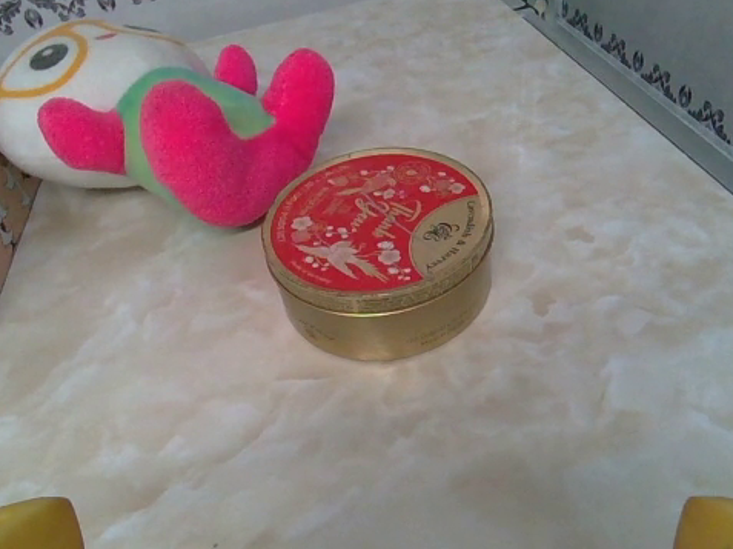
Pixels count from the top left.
[INFO] round red-lidded gold tin position in the image: (378, 251)
